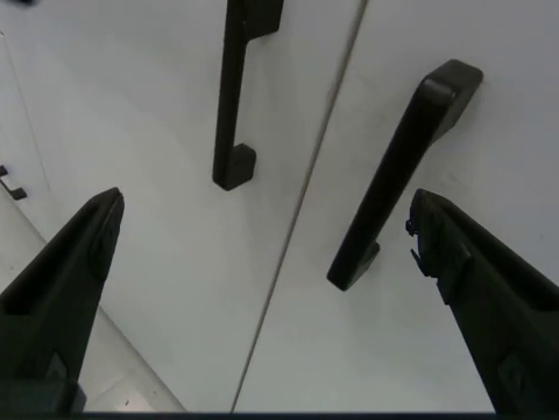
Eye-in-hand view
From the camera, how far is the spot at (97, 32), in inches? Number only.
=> 9.0
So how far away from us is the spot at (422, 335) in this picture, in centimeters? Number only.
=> 15.4
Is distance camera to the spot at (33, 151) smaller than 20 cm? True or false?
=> false
